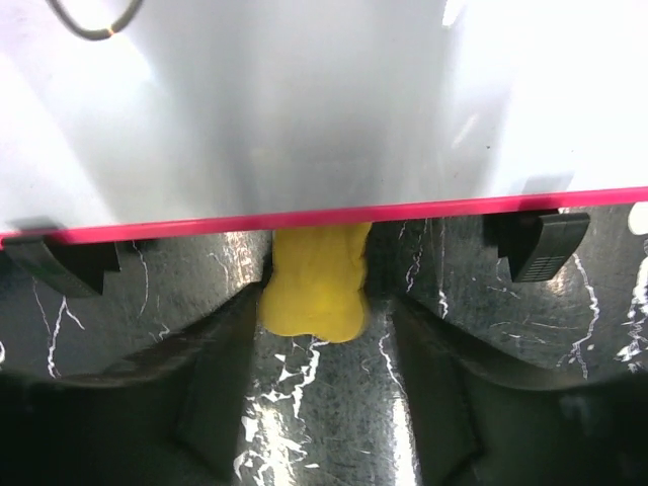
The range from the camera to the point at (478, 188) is 4.3 inches.
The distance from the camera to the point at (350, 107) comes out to 3.5 inches.
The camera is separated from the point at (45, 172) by 3.9 inches.
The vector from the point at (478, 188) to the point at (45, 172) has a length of 4.5 inches.
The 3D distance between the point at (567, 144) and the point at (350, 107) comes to 2.3 inches.
